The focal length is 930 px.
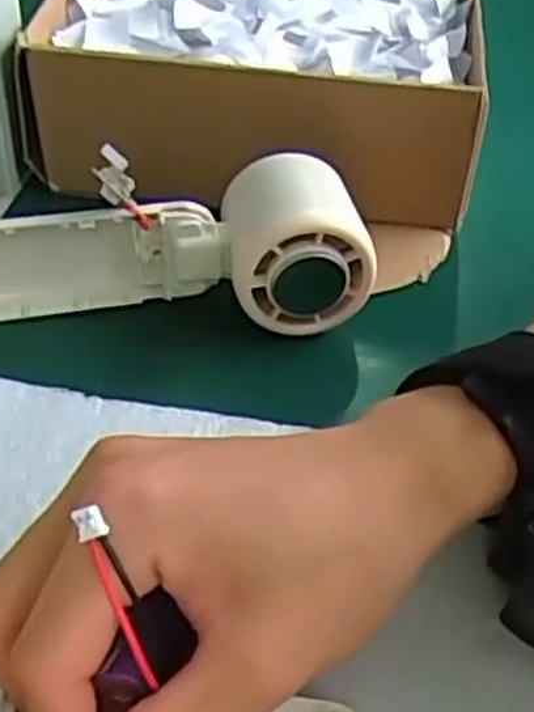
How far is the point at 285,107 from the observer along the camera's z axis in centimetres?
39.8

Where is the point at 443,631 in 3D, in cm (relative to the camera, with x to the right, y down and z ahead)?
(5.3, 8.4, 27.7)

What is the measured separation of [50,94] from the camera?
16.03 inches

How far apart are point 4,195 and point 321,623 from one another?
29.7cm

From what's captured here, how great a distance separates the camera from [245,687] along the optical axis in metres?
0.204

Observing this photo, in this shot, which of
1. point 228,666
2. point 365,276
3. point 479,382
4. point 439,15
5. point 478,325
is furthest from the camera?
point 439,15

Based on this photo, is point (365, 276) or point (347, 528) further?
point (365, 276)

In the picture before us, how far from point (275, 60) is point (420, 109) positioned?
0.089m

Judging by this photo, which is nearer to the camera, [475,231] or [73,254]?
[73,254]

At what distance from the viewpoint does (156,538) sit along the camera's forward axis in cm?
20.7

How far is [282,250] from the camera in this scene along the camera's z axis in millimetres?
350

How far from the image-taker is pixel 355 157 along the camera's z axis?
1.352 ft

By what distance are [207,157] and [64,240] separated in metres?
0.091

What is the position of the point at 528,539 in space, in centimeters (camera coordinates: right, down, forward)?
(7.4, 5.2, 25.9)

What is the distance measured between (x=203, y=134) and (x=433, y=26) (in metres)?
0.151

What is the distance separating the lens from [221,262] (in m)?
0.371

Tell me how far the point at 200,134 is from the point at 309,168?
6.0cm

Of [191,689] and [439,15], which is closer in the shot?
[191,689]

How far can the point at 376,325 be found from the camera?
396 mm

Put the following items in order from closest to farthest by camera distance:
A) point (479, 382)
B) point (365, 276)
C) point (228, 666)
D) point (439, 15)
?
point (228, 666)
point (479, 382)
point (365, 276)
point (439, 15)

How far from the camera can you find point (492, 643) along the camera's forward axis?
27.5 cm

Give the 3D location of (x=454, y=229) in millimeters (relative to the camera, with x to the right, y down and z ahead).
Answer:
(89, -60, 437)

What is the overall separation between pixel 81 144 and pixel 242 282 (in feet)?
0.376
